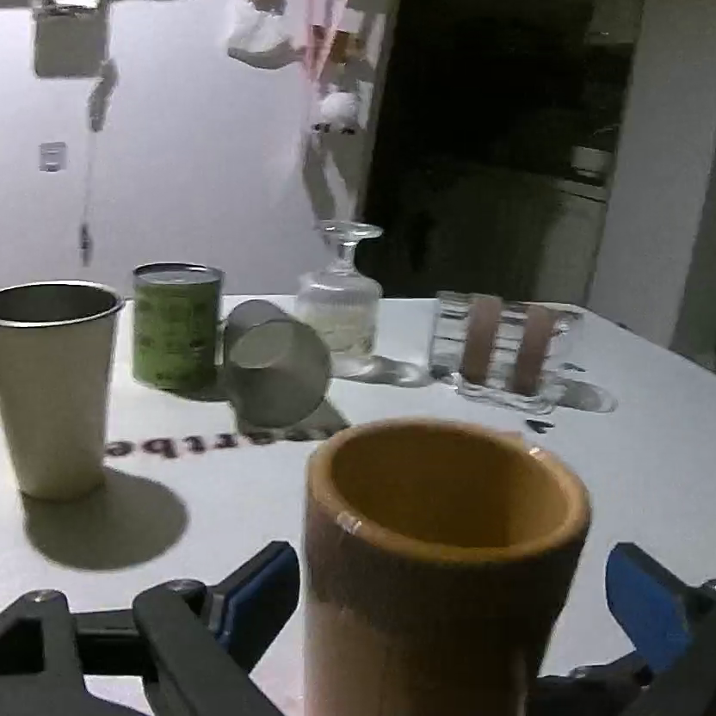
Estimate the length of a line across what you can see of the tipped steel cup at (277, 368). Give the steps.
True size ≈ 7.6 cm
Endpoints: (221, 368), (330, 368)
Size in pixels = 330 - 221 = 109 px
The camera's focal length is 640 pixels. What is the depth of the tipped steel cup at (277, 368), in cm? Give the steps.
Depth = focal length * true size / size in pixels = 640 * 7.6 / 109 = 44.6 cm
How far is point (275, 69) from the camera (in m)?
1.153
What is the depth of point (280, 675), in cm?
23.2
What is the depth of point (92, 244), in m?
1.114
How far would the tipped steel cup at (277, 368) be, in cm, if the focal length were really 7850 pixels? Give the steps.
Depth = focal length * true size / size in pixels = 7850 * 7.6 / 109 = 547.3 cm
